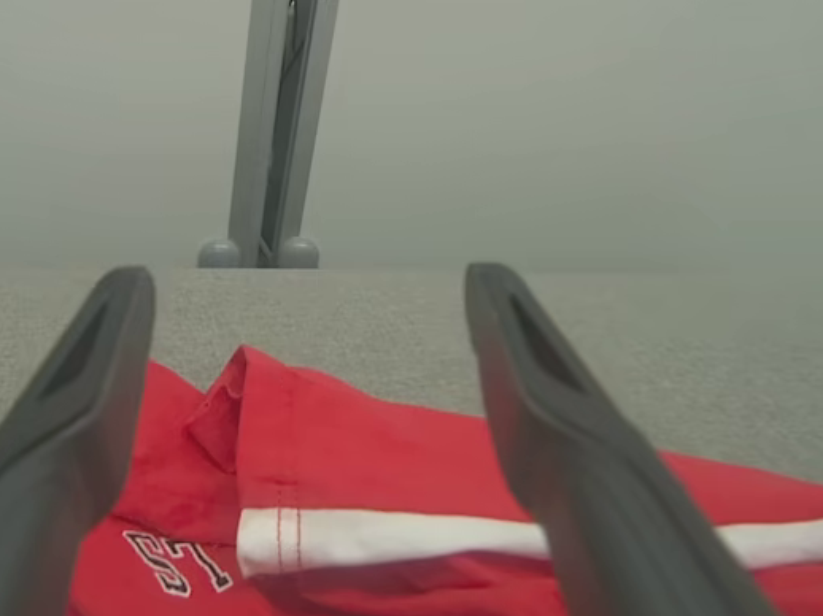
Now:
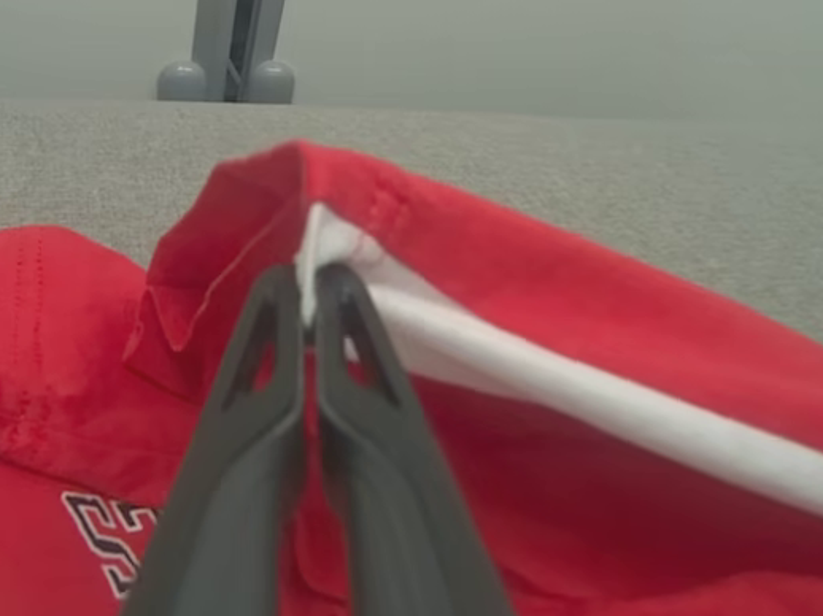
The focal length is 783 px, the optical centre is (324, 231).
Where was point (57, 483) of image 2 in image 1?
[122, 522]
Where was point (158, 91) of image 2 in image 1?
[198, 261]
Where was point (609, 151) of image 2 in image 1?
[583, 298]
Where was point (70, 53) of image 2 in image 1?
[124, 236]
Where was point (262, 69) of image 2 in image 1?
[290, 244]
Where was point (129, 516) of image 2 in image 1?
[173, 548]
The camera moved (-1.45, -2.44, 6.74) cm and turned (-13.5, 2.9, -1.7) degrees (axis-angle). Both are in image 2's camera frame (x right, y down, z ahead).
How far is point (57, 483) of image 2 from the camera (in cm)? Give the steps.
Same point in image 1: (122, 522)
Lens distortion: small
Corrected for the turn = (122, 522) rotated by (13.5, -2.9, 1.7) degrees = (86, 322)
Parallax in y = 322 - 483 = -161 px
Pixels from centre = 322 - 231 = 91 px
Depth = (focal length · move down - pixels from centre · move ahead) / parallax = (783 · (-2.44) - 91 · 6.74) / (-161) = (-1910.52 - 613.34) / (-161) = -2523.86 / (-161) = 15.7 cm
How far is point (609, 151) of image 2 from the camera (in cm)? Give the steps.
Same point in image 1: (583, 298)
Lens distortion: small
Corrected for the turn = (583, 298) rotated by (13.5, -2.9, 1.7) degrees = (542, 120)
Parallax in x = 542 - 609 = -67 px
Pixels from centre = 542 - 324 = 218 px
Depth = (focal length · move right - pixels from centre · move ahead) / parallax = (783 · (-1.45) - 218 · 6.74) / (-67) = (-1135.35 - 1469.32) / (-67) = -2604.67 / (-67) = 38.9 cm
